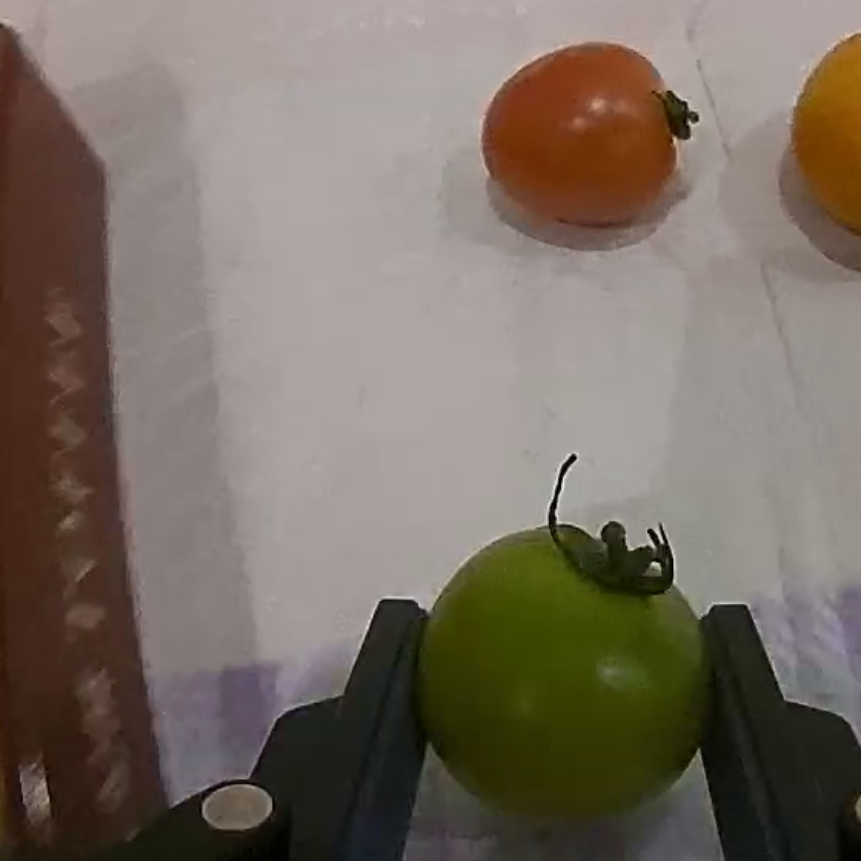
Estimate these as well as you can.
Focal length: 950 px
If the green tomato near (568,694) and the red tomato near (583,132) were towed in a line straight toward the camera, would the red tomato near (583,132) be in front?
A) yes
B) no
B
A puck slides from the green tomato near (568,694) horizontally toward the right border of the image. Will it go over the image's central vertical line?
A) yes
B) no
B
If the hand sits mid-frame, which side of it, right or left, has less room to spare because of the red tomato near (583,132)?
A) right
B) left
A
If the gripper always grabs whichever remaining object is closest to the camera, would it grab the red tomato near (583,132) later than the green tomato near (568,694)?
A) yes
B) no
A
